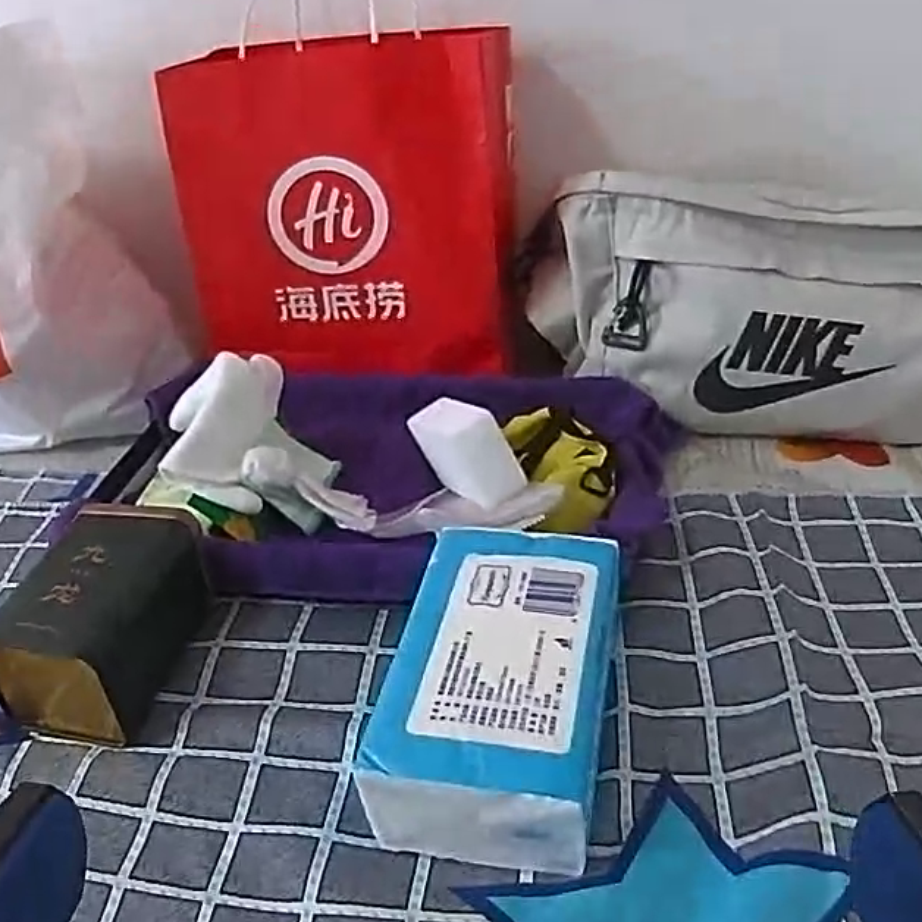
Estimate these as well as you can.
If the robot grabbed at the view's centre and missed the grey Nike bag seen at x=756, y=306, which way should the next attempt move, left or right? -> Right.
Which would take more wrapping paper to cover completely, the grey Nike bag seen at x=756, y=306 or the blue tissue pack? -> The grey Nike bag.
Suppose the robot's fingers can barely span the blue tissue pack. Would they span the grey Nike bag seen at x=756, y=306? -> No.
